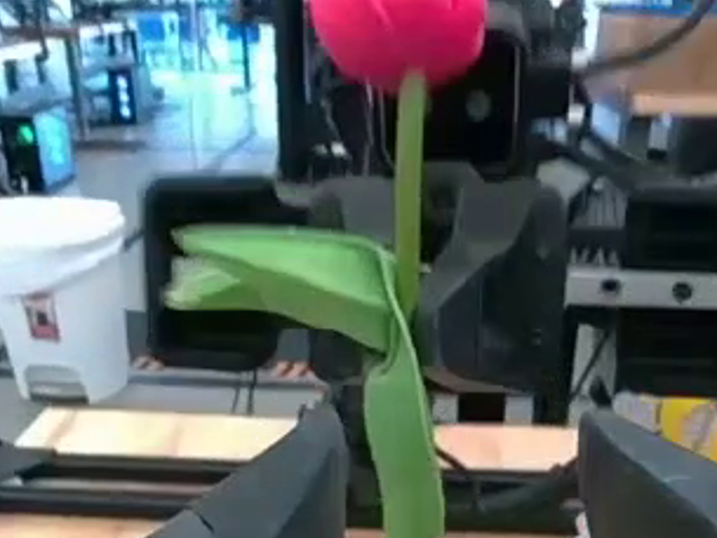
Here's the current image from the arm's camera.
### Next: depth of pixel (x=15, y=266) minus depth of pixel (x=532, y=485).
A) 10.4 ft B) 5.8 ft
B

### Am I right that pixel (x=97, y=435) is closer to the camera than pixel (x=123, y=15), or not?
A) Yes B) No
A

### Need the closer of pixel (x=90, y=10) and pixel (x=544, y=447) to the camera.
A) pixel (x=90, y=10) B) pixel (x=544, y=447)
B

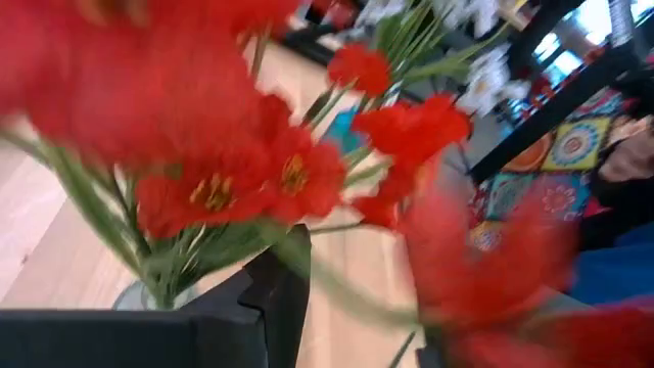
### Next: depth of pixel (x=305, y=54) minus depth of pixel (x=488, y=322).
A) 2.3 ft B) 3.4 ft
A

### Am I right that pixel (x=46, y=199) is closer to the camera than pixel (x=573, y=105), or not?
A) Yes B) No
A

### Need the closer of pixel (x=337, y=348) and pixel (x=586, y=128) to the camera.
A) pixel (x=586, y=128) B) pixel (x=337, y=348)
B

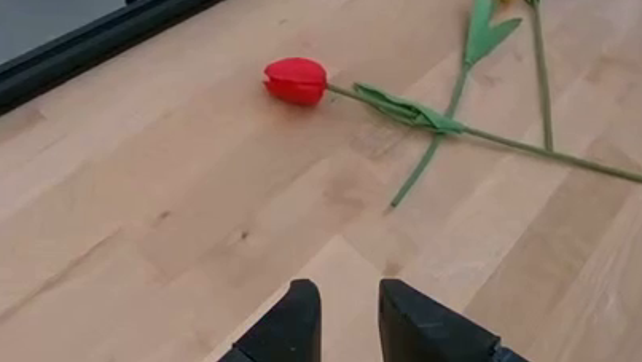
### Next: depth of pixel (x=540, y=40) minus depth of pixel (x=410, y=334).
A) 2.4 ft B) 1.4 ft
B

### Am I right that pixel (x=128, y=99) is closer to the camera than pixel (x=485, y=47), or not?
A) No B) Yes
B

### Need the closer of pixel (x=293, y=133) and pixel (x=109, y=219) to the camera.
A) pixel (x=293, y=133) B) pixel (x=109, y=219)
B

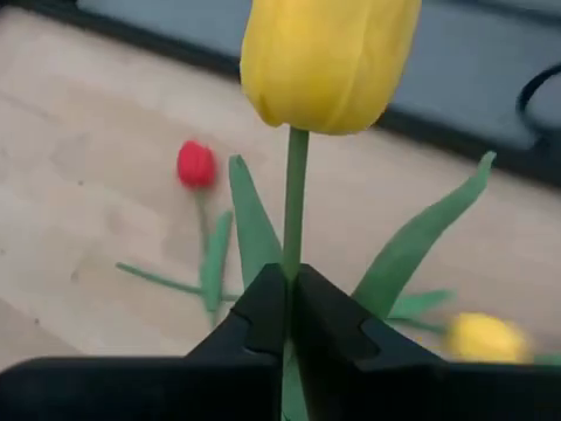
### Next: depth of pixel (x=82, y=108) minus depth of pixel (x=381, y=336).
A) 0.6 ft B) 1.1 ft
B

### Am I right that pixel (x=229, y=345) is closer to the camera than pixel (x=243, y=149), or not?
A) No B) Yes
B

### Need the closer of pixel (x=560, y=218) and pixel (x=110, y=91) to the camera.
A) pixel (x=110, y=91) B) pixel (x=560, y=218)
B

